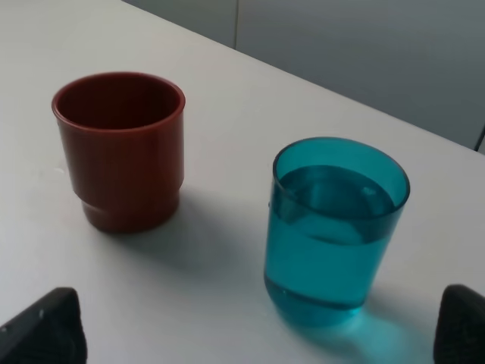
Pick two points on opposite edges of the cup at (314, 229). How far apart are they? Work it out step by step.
Real span ≈ 6.2 cm
Endpoints: (268, 225), (390, 237)
Apparent span = √((390 - 268)² + (237 - 225)²) = 123 px
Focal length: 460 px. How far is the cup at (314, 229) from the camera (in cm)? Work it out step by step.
Distance = focal length · real span / apparent span = 460 · 6.2 / 123 = 23.2 cm
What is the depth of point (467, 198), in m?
0.374
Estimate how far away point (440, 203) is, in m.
0.368
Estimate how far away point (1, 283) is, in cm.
28.1
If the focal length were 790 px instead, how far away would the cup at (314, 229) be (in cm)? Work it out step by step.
Distance = focal length · real span / apparent span = 790 · 6.2 / 123 = 39.8 cm
